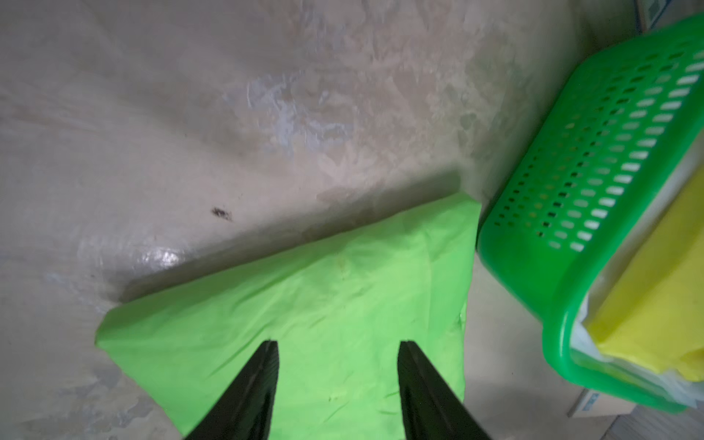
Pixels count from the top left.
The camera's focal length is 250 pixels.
The gap between the jaw tips and the bright green basket at 624,123 is about 22 cm.
